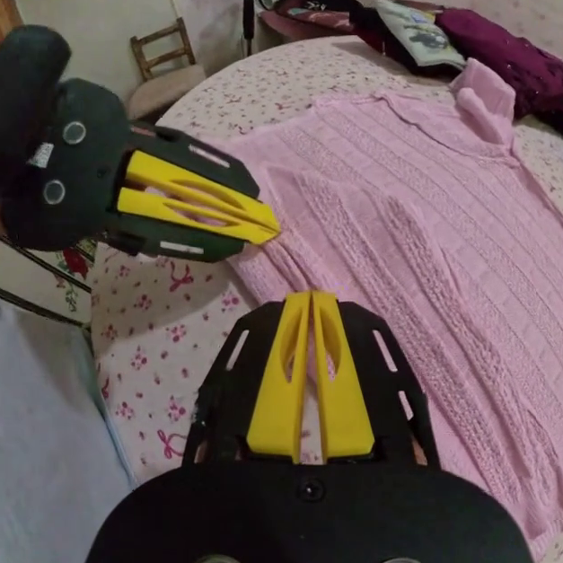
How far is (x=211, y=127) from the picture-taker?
356mm

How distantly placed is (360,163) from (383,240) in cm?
13.1

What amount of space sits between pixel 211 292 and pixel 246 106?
0.337 meters

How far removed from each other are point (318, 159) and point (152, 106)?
136.4 centimetres

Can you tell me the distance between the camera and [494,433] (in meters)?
0.133

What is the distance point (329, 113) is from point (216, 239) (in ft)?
1.062

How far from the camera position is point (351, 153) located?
0.291m

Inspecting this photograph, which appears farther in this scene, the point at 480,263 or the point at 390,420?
the point at 480,263

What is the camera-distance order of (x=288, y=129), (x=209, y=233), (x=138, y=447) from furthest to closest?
(x=288, y=129)
(x=138, y=447)
(x=209, y=233)

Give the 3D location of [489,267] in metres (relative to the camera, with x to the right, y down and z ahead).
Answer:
(0.216, -0.019, 0.206)

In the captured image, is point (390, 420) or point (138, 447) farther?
point (138, 447)

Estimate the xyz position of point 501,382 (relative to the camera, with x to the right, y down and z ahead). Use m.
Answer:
(0.176, 0.080, 0.142)

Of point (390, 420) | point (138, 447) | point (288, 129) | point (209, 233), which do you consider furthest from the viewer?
point (288, 129)

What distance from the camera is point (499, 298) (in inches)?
7.52

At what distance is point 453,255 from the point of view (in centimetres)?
21.6

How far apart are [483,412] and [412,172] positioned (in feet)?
0.886

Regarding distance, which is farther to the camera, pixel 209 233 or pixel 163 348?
pixel 163 348

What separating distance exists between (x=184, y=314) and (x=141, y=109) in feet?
4.873

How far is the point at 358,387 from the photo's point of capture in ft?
0.229

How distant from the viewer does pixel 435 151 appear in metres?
0.280

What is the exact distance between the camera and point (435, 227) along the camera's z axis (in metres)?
0.230

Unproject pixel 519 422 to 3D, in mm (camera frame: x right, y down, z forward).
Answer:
(198, 117, 127)

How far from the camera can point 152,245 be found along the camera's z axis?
0.430ft
